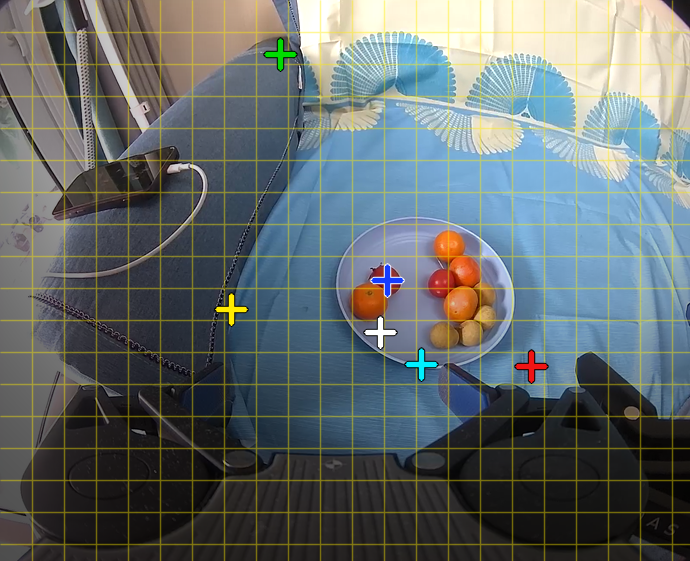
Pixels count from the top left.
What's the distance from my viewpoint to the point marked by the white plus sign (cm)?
~32 cm
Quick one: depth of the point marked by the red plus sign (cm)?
~28 cm
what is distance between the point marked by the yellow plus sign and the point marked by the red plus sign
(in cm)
~33 cm
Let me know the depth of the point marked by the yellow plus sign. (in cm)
~35 cm
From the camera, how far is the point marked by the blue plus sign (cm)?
~33 cm
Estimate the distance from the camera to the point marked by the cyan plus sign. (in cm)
~29 cm
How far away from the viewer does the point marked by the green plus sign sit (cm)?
~52 cm
